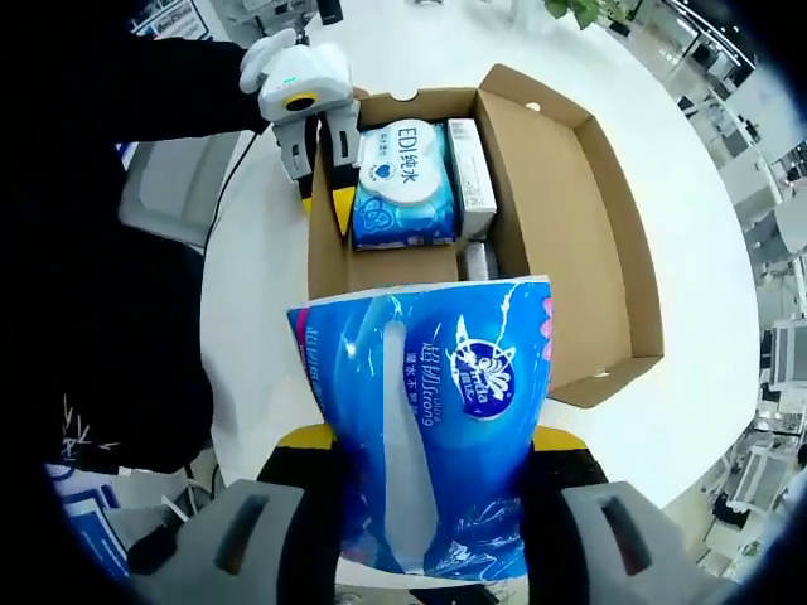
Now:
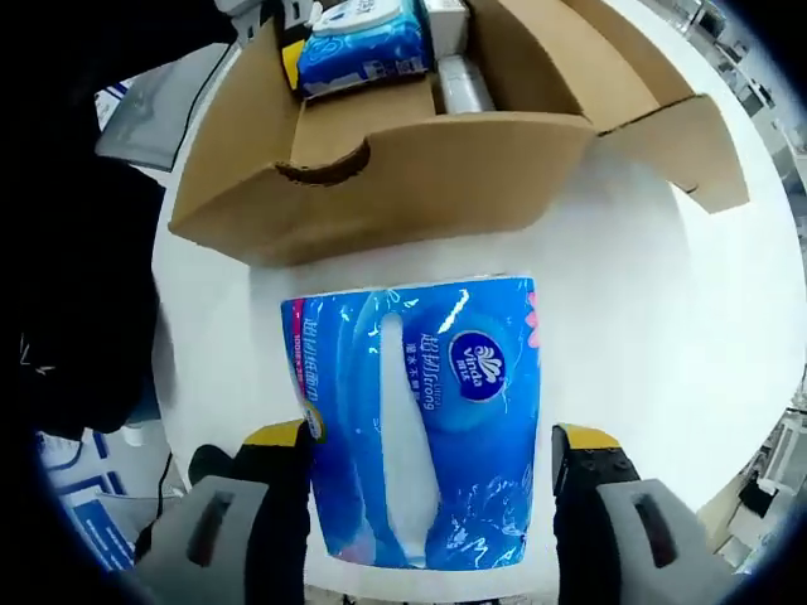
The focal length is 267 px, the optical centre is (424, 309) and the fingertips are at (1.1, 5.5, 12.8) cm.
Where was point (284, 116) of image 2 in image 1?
[339, 265]
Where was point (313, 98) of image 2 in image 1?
[361, 250]
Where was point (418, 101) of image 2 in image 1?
[444, 271]
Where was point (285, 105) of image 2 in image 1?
[339, 252]
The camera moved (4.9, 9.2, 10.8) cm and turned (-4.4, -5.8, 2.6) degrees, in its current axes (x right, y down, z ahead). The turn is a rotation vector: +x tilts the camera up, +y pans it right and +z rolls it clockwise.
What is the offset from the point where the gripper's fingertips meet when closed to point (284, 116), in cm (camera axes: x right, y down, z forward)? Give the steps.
Match in image 1: (339, 265)
Lens distortion: too large to triangulate
Depth by eye ≈ 14.3 cm
Right of the camera ≈ -10.8 cm
Down from the camera ≈ -14.8 cm
Offset = (right, down, depth) - fingertips = (-10.8, -14.8, 14.3) - (1.1, 5.5, 12.8) = (-11.9, -20.3, 1.5) cm
Between the fingers? no
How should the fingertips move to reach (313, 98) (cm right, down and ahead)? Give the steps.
Match in image 1: (361, 250)
Lens distortion: too large to triangulate
Depth by eye ≈ 15.5 cm
Right of the camera ≈ -9.2 cm
Down from the camera ≈ -17.5 cm
Offset = (right, down, depth) - fingertips = (-9.2, -17.5, 15.5) - (1.1, 5.5, 12.8) = (-10.3, -23.0, 2.7) cm
Between the fingers? no
